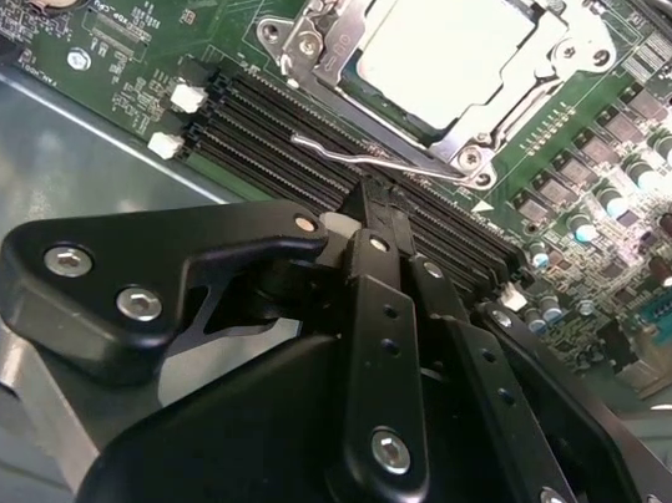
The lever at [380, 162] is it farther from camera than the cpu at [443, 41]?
yes

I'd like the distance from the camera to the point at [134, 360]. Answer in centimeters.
roughly 6.7 centimeters

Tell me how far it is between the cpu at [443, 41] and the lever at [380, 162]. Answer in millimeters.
roughly 49 millimeters

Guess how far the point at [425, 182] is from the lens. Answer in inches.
roughly 7.5 inches

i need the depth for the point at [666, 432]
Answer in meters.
roughly 0.185 meters

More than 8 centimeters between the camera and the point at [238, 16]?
yes

